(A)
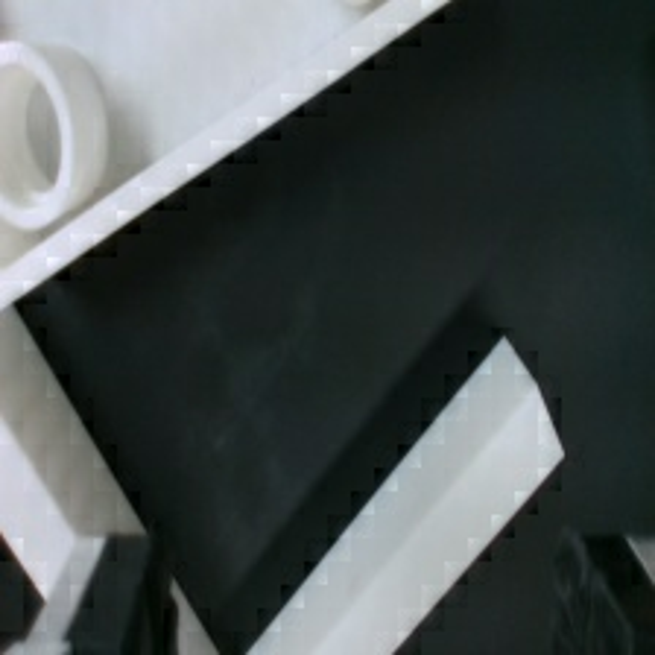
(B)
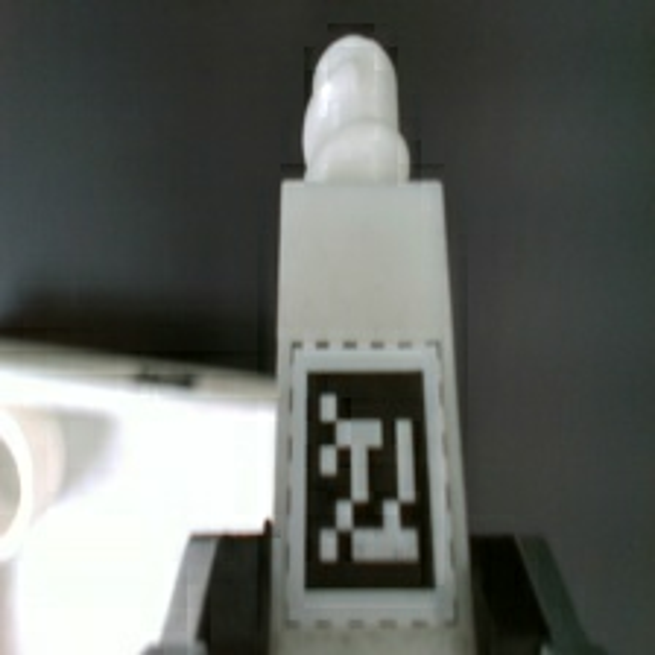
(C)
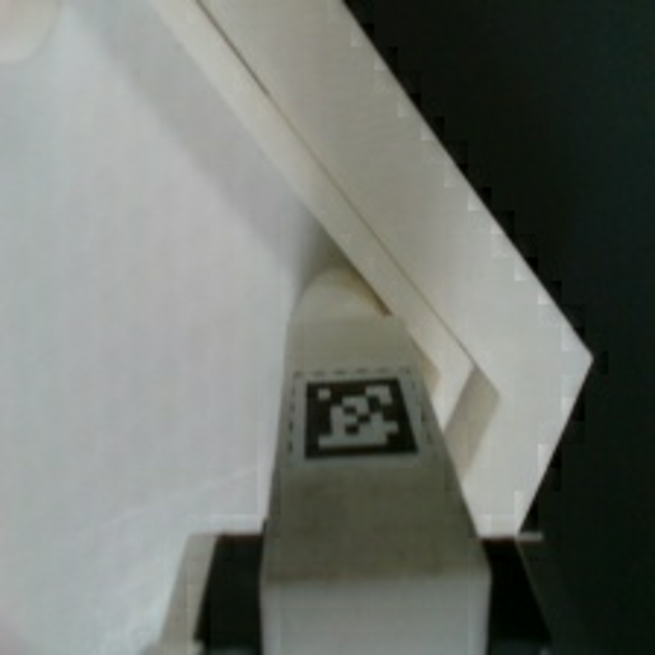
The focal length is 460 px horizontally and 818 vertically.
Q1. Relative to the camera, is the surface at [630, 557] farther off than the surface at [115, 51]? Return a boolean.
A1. true

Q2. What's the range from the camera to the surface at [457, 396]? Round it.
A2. 0.14 metres

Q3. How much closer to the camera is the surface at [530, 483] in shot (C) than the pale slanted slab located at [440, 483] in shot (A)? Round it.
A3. 0.04 metres

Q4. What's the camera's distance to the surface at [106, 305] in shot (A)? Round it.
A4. 0.18 metres

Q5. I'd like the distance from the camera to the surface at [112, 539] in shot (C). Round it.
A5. 0.16 metres

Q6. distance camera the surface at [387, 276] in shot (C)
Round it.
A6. 0.12 metres

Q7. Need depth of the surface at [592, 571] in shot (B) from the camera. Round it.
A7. 0.22 metres

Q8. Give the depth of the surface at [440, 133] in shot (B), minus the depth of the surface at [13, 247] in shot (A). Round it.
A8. 0.03 metres

